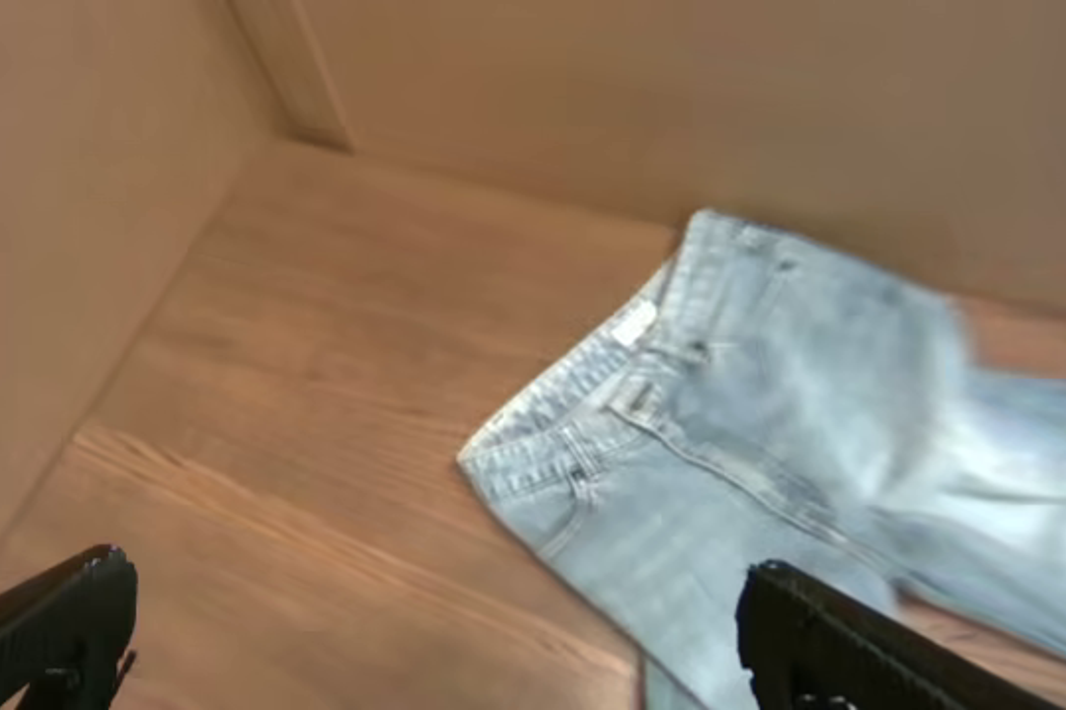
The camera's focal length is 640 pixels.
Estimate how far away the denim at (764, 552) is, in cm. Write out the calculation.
Real span ≈ 32.8 cm
Endpoints: (646, 671), (969, 348)
Span in pixels = sqrt((969 - 646)^2 + (671 - 348)^2) = 457 px
Depth = focal length * real span / span in pixels = 640 * 32.8 / 457 = 45.9 cm
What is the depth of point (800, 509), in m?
0.455
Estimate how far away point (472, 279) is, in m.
0.622
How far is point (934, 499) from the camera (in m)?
0.458
